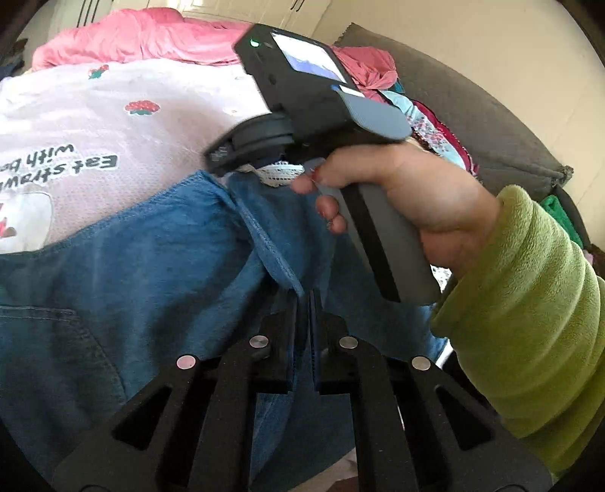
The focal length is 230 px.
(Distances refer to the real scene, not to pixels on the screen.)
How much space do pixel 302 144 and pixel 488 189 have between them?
1.437 metres

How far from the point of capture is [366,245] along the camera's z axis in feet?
0.446

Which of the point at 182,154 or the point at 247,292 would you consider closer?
the point at 247,292

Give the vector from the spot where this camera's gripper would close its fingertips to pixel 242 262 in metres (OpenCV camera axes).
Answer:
(-0.039, -0.021, 0.020)

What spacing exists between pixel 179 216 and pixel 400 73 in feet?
6.108

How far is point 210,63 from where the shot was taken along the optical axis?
0.525 meters

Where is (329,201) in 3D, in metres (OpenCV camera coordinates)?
(0.018, -0.025, 0.146)

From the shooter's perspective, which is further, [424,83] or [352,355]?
[424,83]

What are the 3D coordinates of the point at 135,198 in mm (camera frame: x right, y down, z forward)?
(-141, -36, 158)

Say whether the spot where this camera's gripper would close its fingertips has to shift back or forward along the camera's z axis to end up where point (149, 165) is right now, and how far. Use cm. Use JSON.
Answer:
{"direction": "forward", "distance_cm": 5.4}

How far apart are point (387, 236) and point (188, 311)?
0.120 metres

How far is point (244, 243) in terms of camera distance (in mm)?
158

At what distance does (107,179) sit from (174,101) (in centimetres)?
21.6

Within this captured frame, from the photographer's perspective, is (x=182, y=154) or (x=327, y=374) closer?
(x=327, y=374)

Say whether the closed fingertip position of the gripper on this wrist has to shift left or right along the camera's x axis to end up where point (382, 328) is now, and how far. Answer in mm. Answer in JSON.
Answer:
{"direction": "right", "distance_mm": 61}

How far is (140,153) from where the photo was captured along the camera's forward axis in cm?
18.7

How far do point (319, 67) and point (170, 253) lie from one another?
154mm

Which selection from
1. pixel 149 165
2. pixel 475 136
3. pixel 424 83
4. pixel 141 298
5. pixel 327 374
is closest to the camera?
pixel 327 374

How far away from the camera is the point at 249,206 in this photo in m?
0.158

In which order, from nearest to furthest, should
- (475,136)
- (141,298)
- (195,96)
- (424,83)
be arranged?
(141,298)
(195,96)
(475,136)
(424,83)

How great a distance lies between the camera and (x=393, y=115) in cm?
11.1

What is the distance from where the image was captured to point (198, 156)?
0.225 meters

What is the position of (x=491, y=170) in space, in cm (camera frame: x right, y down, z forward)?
(111.2, -40.9, 98.1)

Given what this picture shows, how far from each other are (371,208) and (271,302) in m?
0.081

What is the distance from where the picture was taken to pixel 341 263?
17.7 centimetres

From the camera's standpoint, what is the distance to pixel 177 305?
0.116 meters

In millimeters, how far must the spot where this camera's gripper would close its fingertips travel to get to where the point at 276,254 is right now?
31
